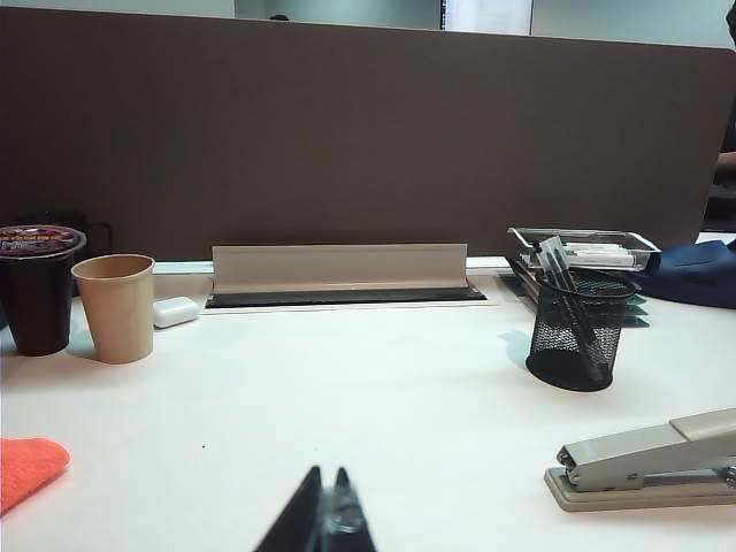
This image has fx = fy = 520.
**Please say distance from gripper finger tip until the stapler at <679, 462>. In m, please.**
around 0.348 m

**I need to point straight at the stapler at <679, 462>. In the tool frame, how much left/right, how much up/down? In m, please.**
right 0.211 m / down 0.203 m

